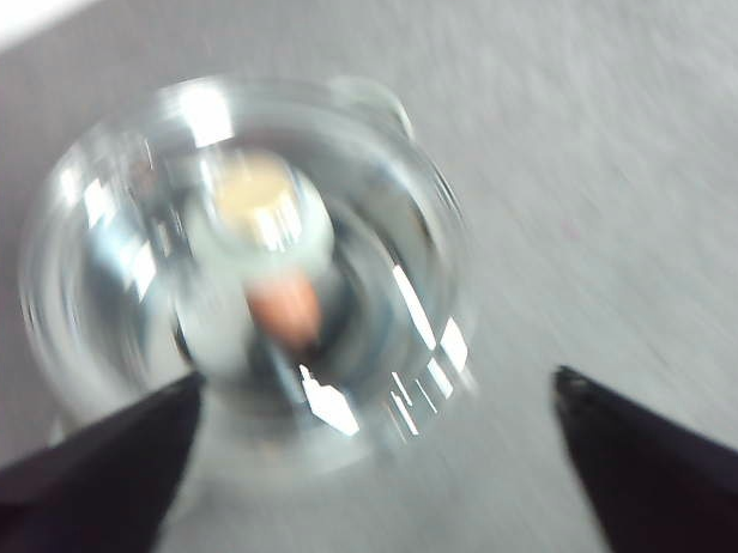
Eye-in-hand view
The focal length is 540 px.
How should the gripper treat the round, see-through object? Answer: Grip gently and avoid knocking it
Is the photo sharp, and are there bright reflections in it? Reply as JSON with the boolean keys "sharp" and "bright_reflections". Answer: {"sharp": false, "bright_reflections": true}
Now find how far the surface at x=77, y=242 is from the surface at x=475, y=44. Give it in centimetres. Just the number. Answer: 44.8
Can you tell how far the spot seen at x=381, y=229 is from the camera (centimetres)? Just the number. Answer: 38.8
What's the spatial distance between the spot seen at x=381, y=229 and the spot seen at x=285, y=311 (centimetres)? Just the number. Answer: 9.0
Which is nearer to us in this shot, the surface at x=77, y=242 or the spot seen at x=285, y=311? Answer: surface at x=77, y=242
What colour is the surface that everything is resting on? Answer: Grey
